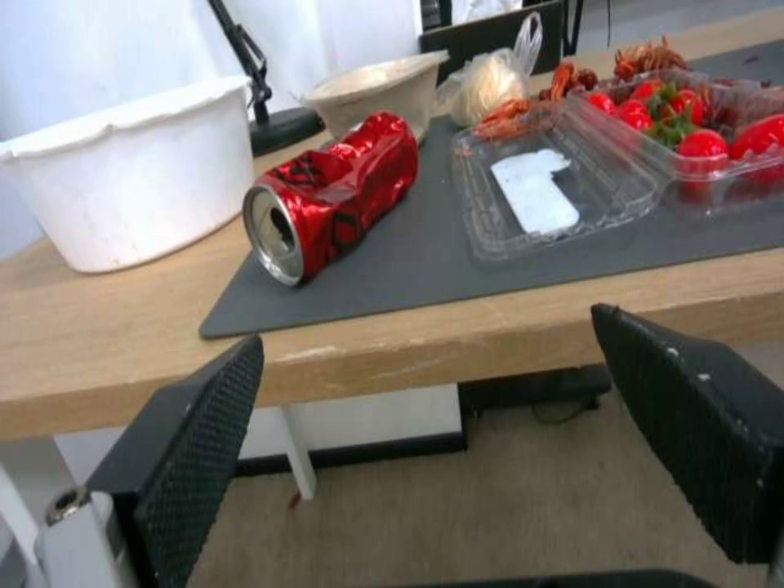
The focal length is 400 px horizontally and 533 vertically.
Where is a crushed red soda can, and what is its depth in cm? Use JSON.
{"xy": [331, 205], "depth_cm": 25.7}
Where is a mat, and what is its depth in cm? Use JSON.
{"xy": [425, 270], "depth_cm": 25.2}
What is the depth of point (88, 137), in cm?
29.9
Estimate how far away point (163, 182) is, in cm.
34.2
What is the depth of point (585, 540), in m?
0.88
